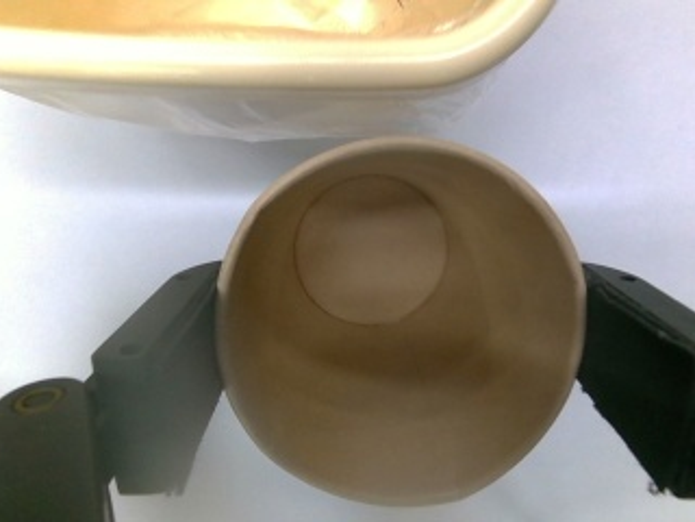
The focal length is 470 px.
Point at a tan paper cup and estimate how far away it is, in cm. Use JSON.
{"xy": [402, 277], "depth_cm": 18.0}
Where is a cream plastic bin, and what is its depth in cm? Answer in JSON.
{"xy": [248, 70], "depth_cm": 8.7}
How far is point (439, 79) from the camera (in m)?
0.088
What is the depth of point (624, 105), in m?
0.226
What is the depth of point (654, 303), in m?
0.080
